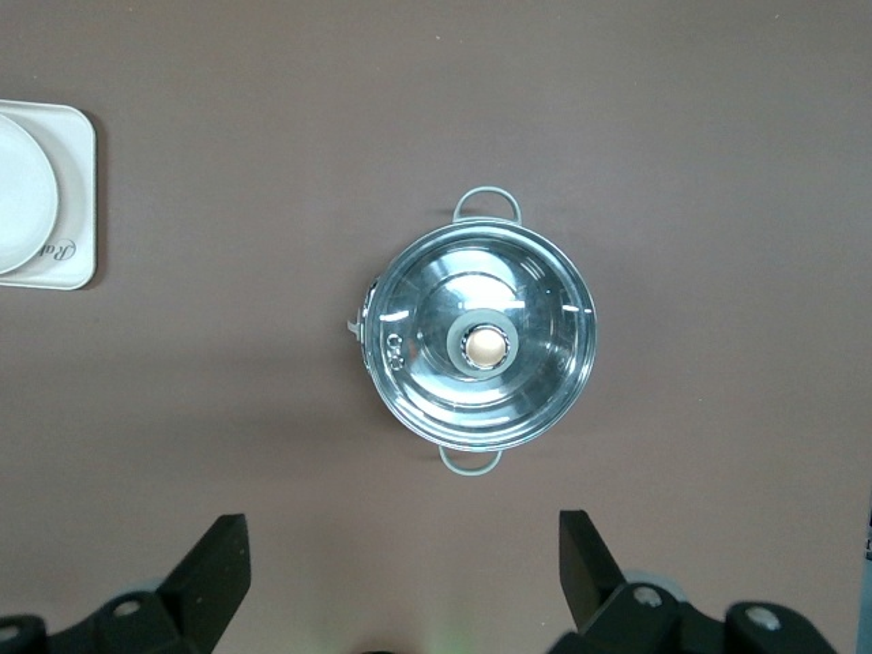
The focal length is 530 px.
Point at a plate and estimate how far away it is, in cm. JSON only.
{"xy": [29, 184], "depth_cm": 63.9}
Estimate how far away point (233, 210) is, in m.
0.65
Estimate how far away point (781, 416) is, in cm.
69.4
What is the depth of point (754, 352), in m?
0.68
